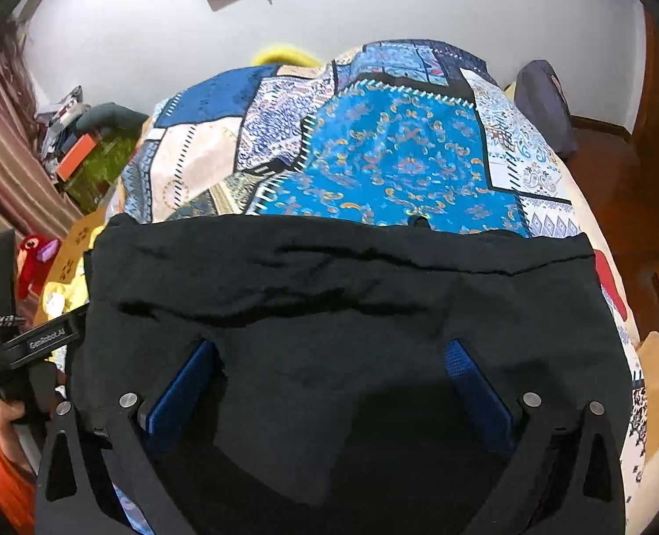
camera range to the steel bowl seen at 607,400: no steel bowl in view
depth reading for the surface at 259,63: 38.3 inches
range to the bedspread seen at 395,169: 10.8 inches
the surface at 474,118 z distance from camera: 10.7 inches
